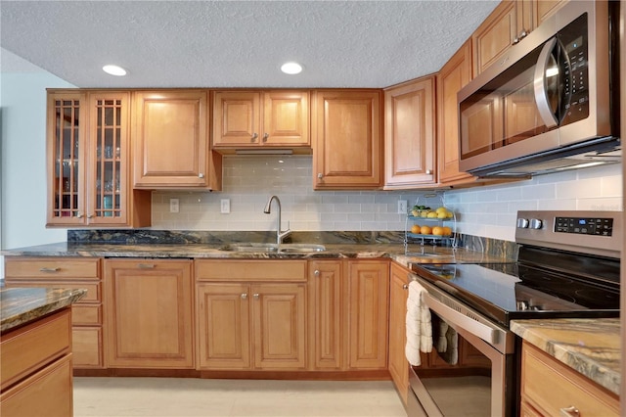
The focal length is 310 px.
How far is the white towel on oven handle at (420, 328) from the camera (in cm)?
136.7
